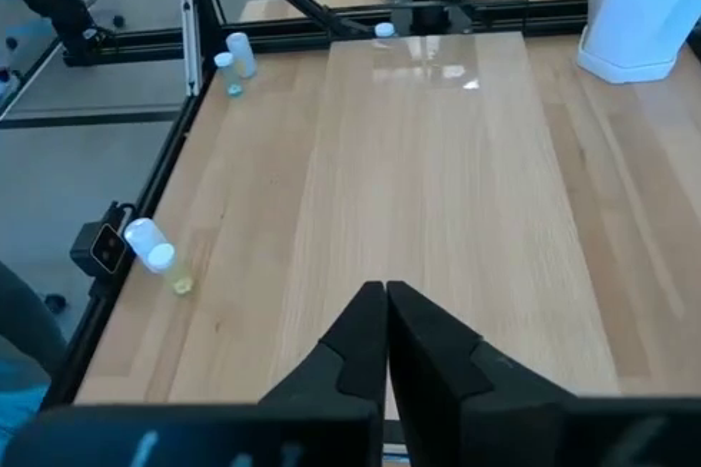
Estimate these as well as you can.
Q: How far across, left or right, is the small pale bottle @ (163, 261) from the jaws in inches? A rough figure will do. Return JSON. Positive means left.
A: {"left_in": 8}
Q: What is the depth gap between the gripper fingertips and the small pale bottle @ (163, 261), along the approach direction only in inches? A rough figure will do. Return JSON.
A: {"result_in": 12}
